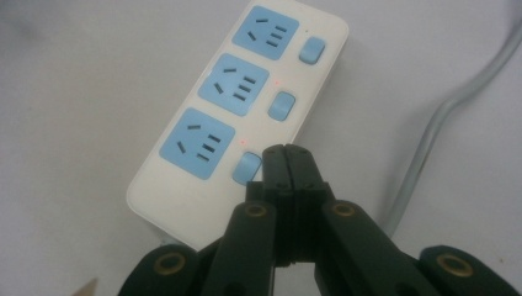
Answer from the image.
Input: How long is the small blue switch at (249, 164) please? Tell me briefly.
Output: Best guess, 0.7 inches.
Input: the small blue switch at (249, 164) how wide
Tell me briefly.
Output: Around 0.4 inches, I'd say.
